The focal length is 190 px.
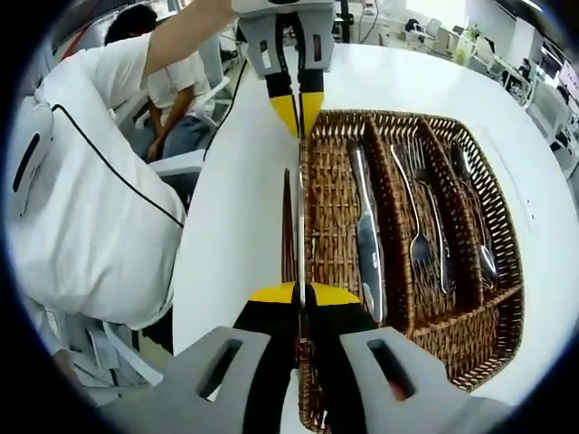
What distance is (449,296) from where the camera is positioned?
13.8 centimetres

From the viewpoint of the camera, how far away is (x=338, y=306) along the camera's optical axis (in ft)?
0.270

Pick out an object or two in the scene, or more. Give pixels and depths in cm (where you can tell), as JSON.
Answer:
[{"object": "brown wooden stick", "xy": [287, 231], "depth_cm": 20.8}, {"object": "white shirt", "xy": [90, 199]}, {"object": "steel knife", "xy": [365, 237], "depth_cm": 18.5}, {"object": "brown woven wicker cutlery tray", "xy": [470, 313]}]

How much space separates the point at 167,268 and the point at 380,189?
1.227 feet

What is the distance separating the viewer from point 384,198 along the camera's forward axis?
18.6 cm

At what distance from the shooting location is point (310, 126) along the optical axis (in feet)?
0.554

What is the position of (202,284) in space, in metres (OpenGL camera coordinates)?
(-0.113, -0.094, -0.188)

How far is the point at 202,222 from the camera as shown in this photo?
0.742 ft

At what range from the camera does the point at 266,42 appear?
118 millimetres

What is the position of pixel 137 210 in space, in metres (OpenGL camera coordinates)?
(-0.280, -0.012, -0.246)

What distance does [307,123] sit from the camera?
16.7 centimetres

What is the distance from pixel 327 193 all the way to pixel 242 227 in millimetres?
105

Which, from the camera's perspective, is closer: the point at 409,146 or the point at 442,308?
the point at 442,308

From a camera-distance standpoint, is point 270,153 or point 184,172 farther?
point 184,172

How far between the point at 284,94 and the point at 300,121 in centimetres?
3.1

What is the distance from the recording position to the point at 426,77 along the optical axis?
357 millimetres

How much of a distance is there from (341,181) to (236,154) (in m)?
0.163

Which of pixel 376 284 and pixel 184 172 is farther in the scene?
pixel 184 172
